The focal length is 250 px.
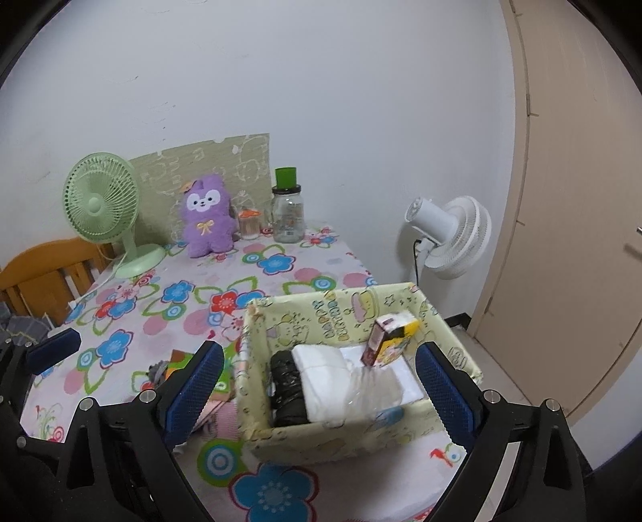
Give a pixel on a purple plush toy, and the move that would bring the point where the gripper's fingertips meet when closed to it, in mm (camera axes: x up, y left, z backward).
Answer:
(207, 221), offset (167, 273, -420)

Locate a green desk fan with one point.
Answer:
(102, 207)

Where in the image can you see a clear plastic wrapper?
(375, 388)

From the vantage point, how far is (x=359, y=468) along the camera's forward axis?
0.182 meters

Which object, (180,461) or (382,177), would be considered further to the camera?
(382,177)

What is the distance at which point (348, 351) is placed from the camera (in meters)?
0.303

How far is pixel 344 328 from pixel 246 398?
0.158 m

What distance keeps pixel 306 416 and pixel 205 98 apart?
28.78 inches

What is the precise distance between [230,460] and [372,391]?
0.163 metres

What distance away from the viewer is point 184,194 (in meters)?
0.563

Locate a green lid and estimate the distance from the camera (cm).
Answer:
[285,177], 54.3 cm

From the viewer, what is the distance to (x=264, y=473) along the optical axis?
178mm

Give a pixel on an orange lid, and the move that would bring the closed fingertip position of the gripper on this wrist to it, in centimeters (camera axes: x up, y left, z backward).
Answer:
(249, 213), offset (19.1, 17.5, -46.3)

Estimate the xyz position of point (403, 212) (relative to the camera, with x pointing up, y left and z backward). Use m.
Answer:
(0.224, -0.301, -0.824)

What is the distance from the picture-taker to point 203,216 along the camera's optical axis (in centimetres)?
54.7

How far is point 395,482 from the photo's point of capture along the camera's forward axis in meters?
0.165

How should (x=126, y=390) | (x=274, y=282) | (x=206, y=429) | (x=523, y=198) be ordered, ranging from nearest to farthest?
(x=206, y=429) → (x=126, y=390) → (x=274, y=282) → (x=523, y=198)

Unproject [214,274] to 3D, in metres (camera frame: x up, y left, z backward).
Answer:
(0.001, 0.223, -0.494)

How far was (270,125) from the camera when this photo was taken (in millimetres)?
581

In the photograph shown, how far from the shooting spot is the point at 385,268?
0.925 m

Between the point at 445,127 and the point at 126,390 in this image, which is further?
the point at 445,127

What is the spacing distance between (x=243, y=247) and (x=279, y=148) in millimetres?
295

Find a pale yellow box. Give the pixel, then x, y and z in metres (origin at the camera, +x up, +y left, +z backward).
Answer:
(333, 436), at (-0.105, -0.009, -0.137)
